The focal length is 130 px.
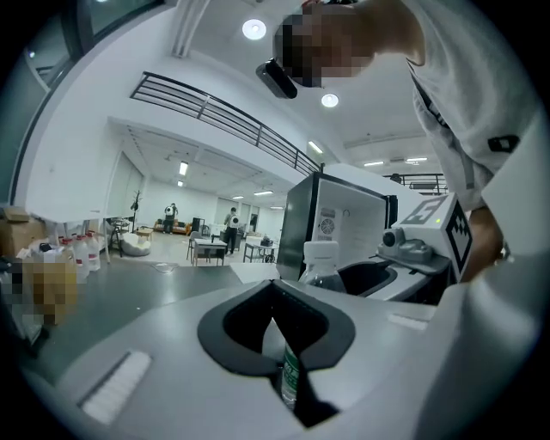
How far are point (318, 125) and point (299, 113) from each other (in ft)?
4.080

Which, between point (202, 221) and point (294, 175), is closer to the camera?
point (294, 175)

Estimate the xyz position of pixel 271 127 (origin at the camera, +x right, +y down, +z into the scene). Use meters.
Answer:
(0.019, -2.711, 3.478)

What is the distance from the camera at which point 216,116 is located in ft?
7.948

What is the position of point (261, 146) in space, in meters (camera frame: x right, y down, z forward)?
(-0.243, -1.938, 3.305)

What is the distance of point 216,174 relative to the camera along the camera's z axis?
4.366 meters

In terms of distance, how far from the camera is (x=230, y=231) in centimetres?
468.9

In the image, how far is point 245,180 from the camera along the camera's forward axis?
4.623 meters

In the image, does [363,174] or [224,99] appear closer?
[224,99]

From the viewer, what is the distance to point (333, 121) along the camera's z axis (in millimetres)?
4700

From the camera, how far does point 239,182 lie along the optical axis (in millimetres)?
4892

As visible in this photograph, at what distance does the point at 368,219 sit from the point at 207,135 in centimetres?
290.4

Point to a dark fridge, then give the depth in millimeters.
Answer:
(339, 223), 685 millimeters

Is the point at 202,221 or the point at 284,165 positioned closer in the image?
the point at 284,165

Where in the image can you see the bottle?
[321, 258]

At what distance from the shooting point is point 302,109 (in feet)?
13.544

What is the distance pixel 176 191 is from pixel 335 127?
8.380 meters

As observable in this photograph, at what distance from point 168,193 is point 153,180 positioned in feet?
3.356

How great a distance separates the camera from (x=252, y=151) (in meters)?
2.874
